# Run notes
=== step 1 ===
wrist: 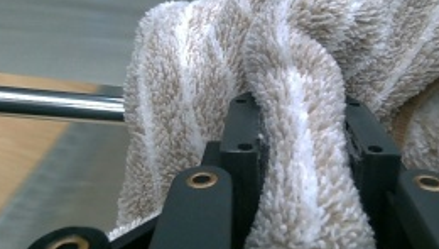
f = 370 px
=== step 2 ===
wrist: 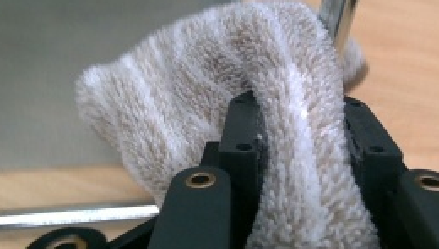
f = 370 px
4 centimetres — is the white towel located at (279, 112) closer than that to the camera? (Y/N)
N
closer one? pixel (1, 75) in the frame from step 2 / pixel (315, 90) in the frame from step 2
pixel (315, 90) in the frame from step 2
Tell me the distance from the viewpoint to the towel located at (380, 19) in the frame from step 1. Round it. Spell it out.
ten centimetres
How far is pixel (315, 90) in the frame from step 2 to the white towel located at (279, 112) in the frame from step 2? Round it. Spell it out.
one centimetre
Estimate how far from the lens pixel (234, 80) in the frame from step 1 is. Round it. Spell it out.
eleven centimetres
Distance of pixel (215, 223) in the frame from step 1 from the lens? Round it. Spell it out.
six centimetres
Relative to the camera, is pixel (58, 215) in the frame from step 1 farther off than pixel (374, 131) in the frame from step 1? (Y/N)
Y
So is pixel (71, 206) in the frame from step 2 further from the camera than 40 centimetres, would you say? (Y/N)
N
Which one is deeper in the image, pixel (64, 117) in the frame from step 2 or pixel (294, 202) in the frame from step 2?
pixel (64, 117) in the frame from step 2
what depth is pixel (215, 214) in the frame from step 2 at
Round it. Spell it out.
six centimetres
